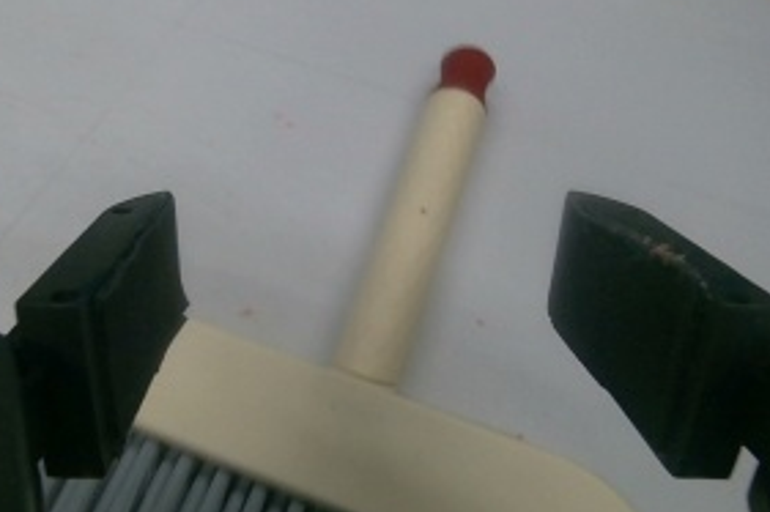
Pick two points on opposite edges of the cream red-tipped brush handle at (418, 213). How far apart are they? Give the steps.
True size ≈ 2.2 cm
Opposite edges: (391, 204), (451, 224)
Size in the image = √((451 − 391)² + (224 − 204)²) = 63 px
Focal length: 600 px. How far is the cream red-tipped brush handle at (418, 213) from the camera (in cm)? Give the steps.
Depth = focal length × true size / size in the image = 600 × 2.2 / 63 = 21.0 cm
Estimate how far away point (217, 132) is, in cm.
22.8
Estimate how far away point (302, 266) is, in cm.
19.9
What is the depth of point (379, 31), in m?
0.269
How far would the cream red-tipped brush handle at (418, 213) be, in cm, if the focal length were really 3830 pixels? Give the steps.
Depth = focal length × true size / size in the image = 3830 × 2.2 / 63 = 133.7 cm
